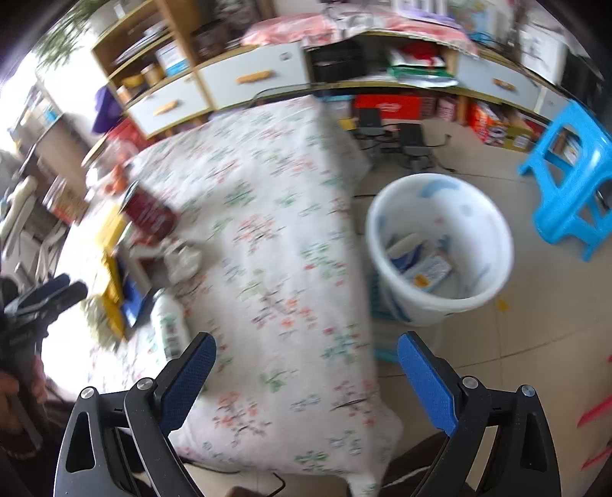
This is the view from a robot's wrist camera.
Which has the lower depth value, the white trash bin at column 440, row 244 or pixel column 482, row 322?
the white trash bin at column 440, row 244
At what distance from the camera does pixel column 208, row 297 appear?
about 9.5 inches
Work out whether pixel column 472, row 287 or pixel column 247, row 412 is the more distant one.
pixel column 472, row 287
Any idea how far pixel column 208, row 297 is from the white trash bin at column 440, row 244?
about 15.1 inches
